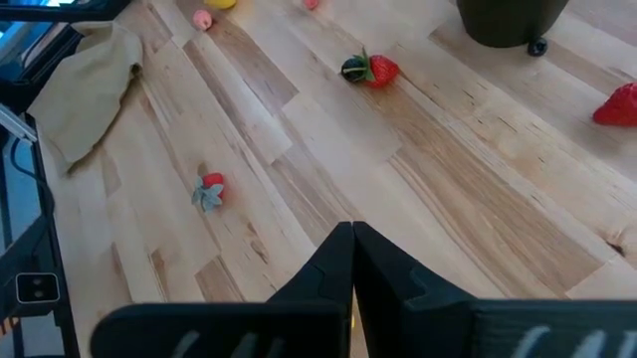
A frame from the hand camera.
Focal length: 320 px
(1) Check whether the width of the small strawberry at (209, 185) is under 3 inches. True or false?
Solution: True.
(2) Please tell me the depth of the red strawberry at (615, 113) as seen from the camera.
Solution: 9.4 inches.
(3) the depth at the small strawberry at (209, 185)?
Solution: 13.9 inches.
